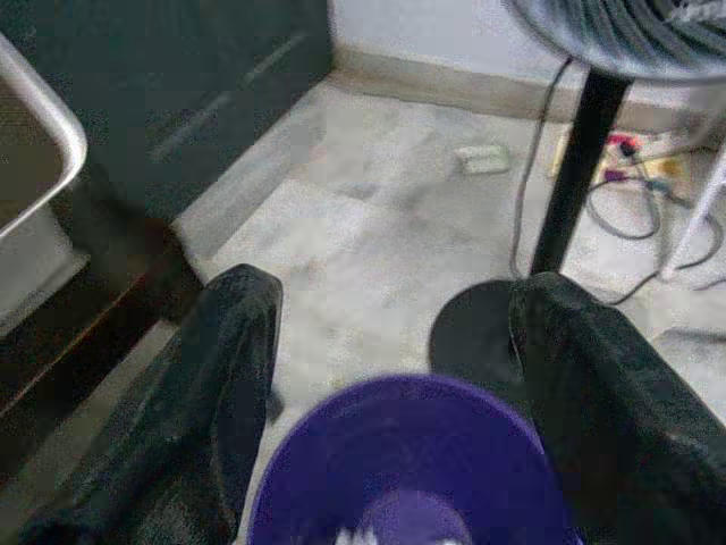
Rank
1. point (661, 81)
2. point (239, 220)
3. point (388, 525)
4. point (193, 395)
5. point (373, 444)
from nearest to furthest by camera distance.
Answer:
1. point (193, 395)
2. point (661, 81)
3. point (373, 444)
4. point (388, 525)
5. point (239, 220)

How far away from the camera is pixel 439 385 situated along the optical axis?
0.435 m

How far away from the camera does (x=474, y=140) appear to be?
1.072 metres

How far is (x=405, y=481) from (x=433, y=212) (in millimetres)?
530

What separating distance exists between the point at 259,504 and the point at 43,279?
0.851 ft

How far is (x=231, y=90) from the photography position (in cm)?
103.5

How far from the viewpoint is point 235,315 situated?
75 mm

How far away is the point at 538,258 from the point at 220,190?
0.739m

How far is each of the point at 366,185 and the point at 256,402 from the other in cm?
95.9

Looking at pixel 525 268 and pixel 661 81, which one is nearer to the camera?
pixel 661 81

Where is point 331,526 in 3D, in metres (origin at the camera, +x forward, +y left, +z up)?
(0.531, 0.035, -0.295)

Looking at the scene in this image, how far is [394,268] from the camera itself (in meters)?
0.880

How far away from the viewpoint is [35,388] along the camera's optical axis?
0.348m

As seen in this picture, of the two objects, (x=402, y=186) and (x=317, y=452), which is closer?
(x=317, y=452)

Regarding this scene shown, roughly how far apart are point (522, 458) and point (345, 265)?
1.782 feet

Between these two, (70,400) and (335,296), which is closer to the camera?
(70,400)

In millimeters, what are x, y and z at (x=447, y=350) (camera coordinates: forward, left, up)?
(758, -139, -133)

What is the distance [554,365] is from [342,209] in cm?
91.5

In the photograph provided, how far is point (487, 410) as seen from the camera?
0.424 meters

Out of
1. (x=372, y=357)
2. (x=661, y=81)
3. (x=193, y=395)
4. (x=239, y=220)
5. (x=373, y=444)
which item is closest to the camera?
(x=193, y=395)

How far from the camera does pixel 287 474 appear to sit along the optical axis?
0.416 m

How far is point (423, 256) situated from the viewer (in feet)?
2.917

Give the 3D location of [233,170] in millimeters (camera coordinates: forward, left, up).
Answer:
(1085, 303, 229)
